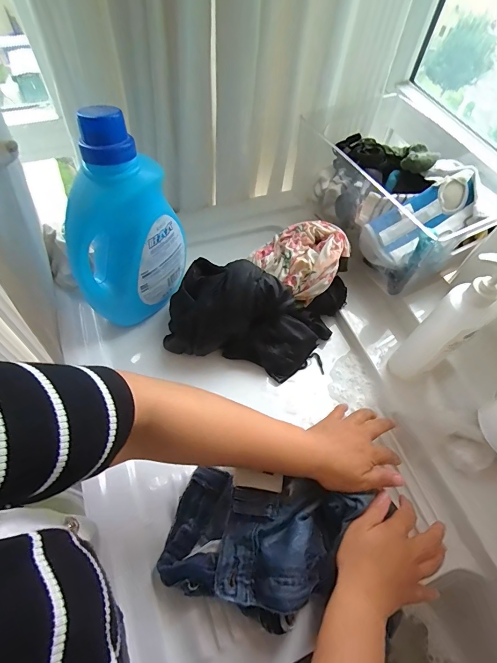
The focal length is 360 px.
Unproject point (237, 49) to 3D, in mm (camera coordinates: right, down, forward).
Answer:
(-15, -409, 523)

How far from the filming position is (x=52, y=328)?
678mm

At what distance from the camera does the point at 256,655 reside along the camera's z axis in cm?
38.3

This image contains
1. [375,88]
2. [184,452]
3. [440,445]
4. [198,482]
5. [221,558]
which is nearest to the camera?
[184,452]

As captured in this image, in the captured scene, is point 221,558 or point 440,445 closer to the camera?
point 221,558

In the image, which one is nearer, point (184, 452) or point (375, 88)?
point (184, 452)

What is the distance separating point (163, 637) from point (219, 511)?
13.0cm

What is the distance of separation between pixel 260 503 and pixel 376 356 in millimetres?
470

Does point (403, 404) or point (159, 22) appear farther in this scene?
point (403, 404)

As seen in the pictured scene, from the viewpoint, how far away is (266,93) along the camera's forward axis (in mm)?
585

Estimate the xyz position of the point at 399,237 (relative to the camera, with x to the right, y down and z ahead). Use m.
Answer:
(0.248, -0.154, 0.590)

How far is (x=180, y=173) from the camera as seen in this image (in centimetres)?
68.4

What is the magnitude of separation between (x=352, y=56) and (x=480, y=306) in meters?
0.492

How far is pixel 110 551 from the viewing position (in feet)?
1.341

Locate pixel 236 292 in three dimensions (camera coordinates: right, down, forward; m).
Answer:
(-0.016, -0.053, 0.490)

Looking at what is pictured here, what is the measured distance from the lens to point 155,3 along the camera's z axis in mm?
433

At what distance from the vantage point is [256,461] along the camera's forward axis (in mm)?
379

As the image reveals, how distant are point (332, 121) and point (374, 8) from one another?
174 mm

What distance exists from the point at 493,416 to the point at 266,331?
0.319 metres

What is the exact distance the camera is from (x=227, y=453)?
35.8 cm

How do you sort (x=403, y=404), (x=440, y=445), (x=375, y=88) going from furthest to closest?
(x=375, y=88), (x=403, y=404), (x=440, y=445)

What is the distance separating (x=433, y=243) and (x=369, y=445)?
0.924ft

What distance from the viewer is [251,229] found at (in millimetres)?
747
